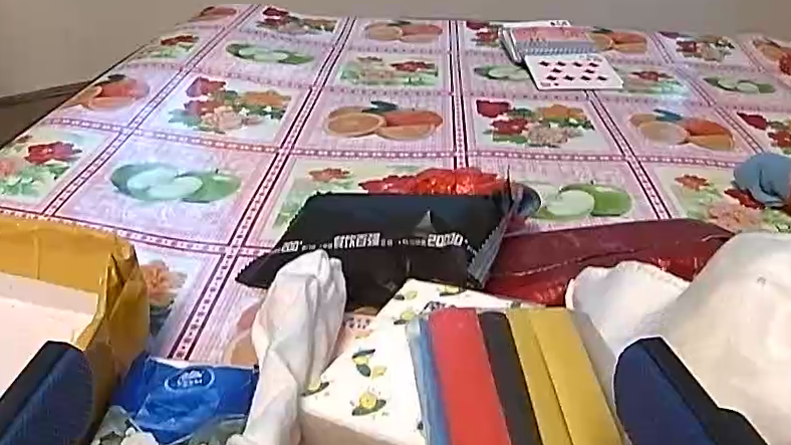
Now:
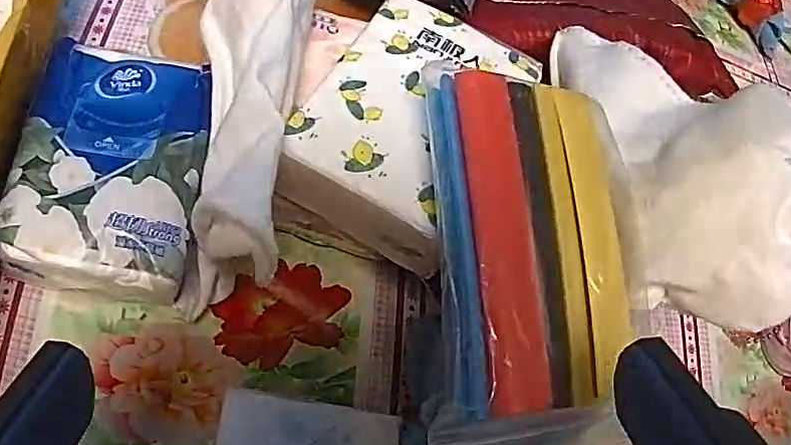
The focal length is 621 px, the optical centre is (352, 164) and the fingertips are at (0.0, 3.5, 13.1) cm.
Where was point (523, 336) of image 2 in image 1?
out of view
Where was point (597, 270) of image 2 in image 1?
out of view
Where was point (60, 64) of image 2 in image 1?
[138, 371]
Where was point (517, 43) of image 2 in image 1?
[533, 299]
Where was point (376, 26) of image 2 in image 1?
[389, 308]
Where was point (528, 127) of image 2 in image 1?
[500, 341]
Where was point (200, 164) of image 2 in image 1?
[241, 430]
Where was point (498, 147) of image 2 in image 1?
[468, 360]
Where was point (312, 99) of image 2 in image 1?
[329, 369]
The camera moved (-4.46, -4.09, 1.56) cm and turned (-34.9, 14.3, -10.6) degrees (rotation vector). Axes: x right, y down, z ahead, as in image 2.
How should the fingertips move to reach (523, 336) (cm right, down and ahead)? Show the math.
Match in image 1: out of view, so can't triangulate
Depth by eye ~ 12.7 cm
Right of the camera ~ 3.7 cm
Down from the camera ~ 3.7 cm
Offset = (right, down, depth) - fingertips = (3.7, 3.7, 12.7) - (0.0, 3.5, 13.1) = (3.7, 0.2, -0.4) cm
Is that point where the fingertips would close? maybe
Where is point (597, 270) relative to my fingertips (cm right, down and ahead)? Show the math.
Match in image 1: out of view, so can't triangulate
Depth by eye ~ 14.0 cm
Right of the camera ~ 5.9 cm
Down from the camera ~ 2.6 cm
Offset = (right, down, depth) - fingertips = (5.9, 2.6, 14.0) - (0.0, 3.5, 13.1) = (5.9, -0.9, 0.9) cm
Is that point where the fingertips would close? no
